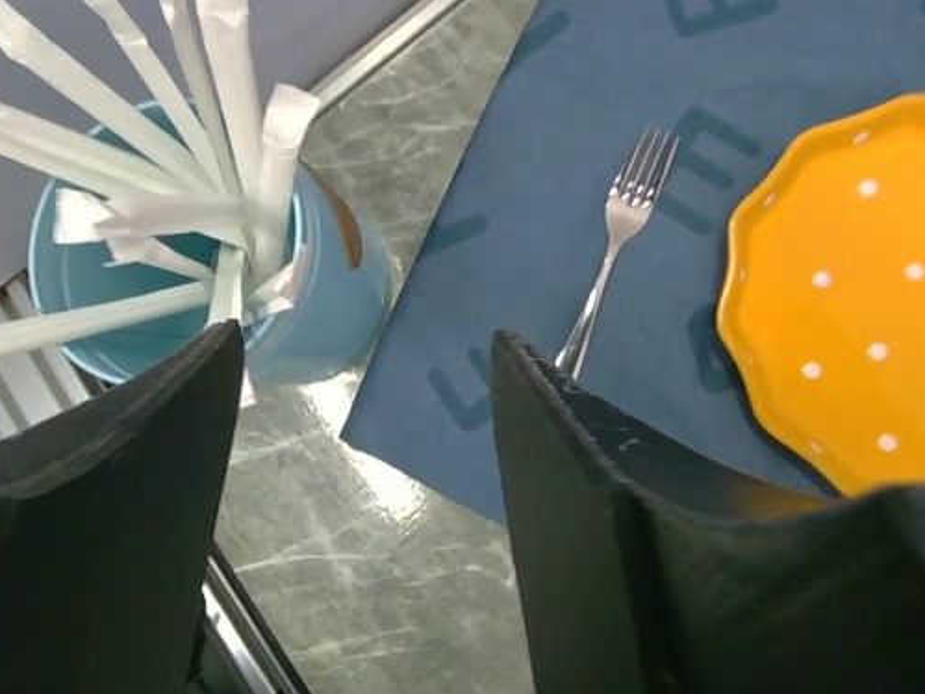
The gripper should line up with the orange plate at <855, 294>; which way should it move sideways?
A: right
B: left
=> A
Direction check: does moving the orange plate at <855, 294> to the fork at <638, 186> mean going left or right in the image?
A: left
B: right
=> A
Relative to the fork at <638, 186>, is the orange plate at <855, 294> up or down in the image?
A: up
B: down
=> B
